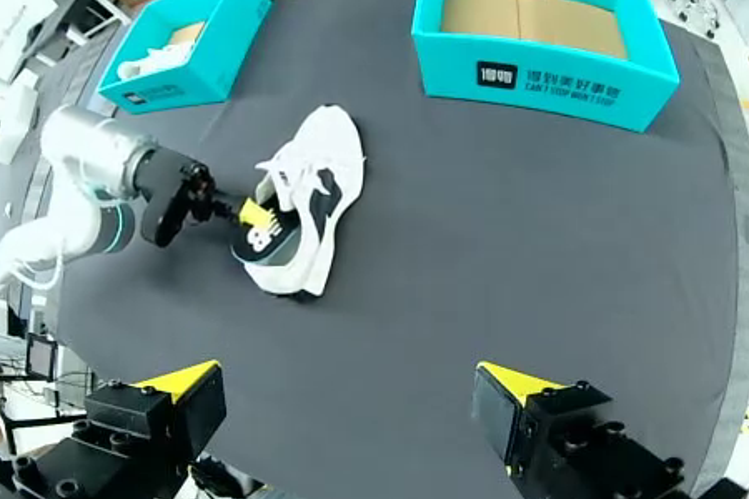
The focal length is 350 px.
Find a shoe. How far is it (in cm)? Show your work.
Location: (315, 173)
Edges: (260, 183), (341, 214)
Span in the image = √((341 - 260)² + (214 - 183)²) = 87 px
Physical span ≈ 11.8 cm
Distance = focal length · physical span / span in the image = 350 · 11.8 / 87 = 47.5 cm
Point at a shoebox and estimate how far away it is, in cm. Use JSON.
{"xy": [536, 24], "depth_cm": 47.2}
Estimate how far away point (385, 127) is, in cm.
51.9
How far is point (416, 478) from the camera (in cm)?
39.4
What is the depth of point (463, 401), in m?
0.40
